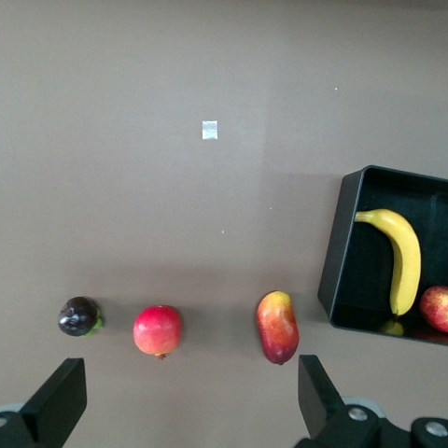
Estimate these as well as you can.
**Question:** In this image, how far are the gripper's fingertips from the box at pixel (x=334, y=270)? Give it in metres. A rough figure will do.
**Answer:** Around 0.43 m.

